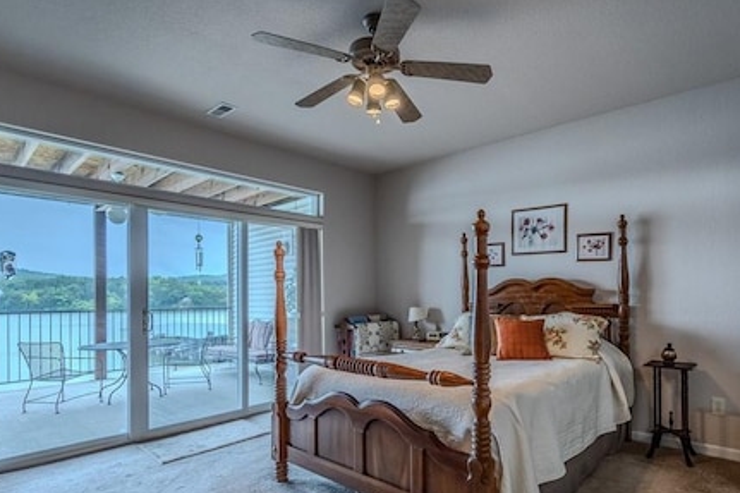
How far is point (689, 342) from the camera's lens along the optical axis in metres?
3.35

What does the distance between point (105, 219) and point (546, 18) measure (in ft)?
12.6

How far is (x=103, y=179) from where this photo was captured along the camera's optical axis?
4096 millimetres

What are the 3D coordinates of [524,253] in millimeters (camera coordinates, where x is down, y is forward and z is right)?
(84, 4475, 1594)

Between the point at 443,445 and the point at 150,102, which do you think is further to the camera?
the point at 150,102

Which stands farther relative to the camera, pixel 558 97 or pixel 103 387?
pixel 103 387

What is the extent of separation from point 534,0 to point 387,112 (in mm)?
1761

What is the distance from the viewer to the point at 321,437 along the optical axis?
2843 mm

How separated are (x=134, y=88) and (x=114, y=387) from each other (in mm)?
2647

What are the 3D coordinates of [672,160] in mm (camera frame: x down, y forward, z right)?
(-704, 3589, 2517)

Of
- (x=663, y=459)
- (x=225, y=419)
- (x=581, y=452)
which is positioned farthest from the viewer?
(x=225, y=419)

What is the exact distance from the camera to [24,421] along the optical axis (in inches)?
163

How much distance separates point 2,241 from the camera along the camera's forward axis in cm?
371

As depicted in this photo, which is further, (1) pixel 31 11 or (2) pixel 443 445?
(1) pixel 31 11

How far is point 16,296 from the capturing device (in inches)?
150

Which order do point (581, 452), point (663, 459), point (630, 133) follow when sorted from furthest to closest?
point (630, 133)
point (663, 459)
point (581, 452)

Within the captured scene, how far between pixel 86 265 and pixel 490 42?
3.73 meters

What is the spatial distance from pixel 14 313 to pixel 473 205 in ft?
13.9

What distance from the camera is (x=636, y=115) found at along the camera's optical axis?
3.82 meters

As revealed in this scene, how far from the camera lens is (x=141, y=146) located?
4200mm

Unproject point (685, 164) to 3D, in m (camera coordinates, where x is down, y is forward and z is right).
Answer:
(-0.67, 3.52, 2.59)

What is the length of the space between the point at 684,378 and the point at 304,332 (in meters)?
3.81

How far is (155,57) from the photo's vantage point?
3.34m
